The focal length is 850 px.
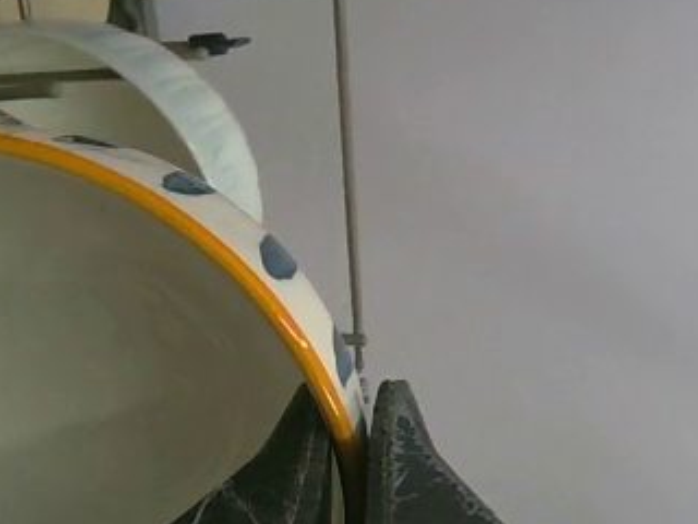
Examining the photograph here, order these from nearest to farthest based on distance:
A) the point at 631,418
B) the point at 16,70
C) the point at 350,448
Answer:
the point at 350,448 < the point at 16,70 < the point at 631,418

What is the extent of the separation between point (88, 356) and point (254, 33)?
0.374m

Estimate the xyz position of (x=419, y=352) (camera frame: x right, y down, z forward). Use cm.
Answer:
(4.4, 5.5, 51.6)

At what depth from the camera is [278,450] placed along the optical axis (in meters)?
0.107

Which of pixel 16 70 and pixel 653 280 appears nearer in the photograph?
pixel 16 70

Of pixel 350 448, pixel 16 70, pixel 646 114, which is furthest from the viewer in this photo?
pixel 646 114

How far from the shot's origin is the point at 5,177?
0.134 m

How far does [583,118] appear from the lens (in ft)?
1.528

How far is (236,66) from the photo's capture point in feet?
1.667

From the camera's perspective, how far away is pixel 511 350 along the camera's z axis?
1.648ft

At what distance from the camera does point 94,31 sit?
258 mm

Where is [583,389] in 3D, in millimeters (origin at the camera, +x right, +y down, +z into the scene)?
(139, 76, 496)

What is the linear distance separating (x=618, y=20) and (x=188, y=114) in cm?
29.3

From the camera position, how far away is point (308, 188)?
1.681ft

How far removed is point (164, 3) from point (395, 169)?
17.0cm

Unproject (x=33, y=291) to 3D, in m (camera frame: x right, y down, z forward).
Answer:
(-0.055, 0.005, 0.153)

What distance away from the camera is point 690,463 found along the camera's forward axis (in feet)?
1.607

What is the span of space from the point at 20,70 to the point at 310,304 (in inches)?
7.08

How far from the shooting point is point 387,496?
91 mm

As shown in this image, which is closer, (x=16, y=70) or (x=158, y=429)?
(x=158, y=429)

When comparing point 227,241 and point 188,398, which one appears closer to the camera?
point 227,241

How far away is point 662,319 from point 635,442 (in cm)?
7.7

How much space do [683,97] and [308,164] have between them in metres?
0.217
